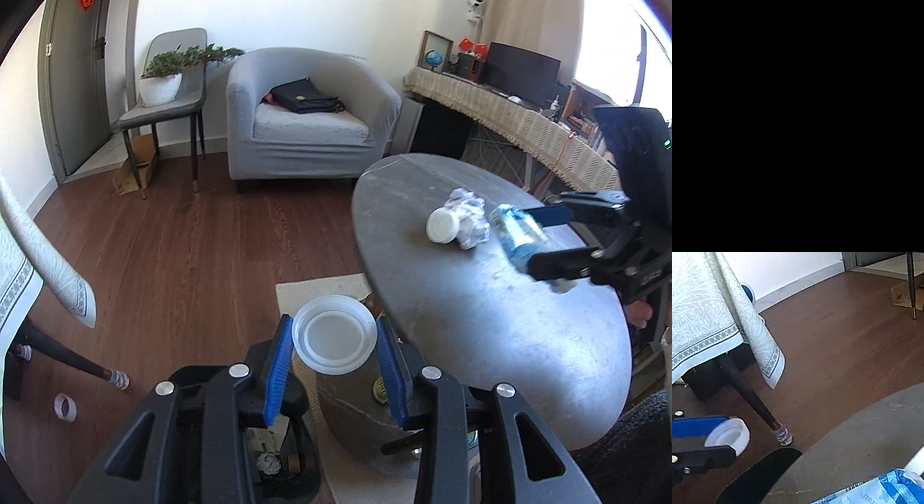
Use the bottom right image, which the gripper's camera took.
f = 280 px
In this picture, how far from the camera is point x=906, y=394?

Point x=906, y=394 lies at roughly 23.0 centimeters from the camera.

Distance of point x=725, y=333 from the lens?

In this image, the depth of point x=725, y=333 is roughly 57.9 centimeters.

Which lies at a shorter distance from the camera: point x=888, y=485 or point x=888, y=259?

Between point x=888, y=485 and point x=888, y=259, the one that comes first in depth is point x=888, y=485.

Can you tell how far point x=875, y=300 is from the camera?

The range from the camera to point x=875, y=300 is 162.1 centimeters.

How far does the camera sit from point x=836, y=367?

The distance from the camera to point x=836, y=367 comes out to 117.5 centimeters.

How far away from the viewer does point x=758, y=301 sit?

The depth of point x=758, y=301 is 197.2 centimeters.

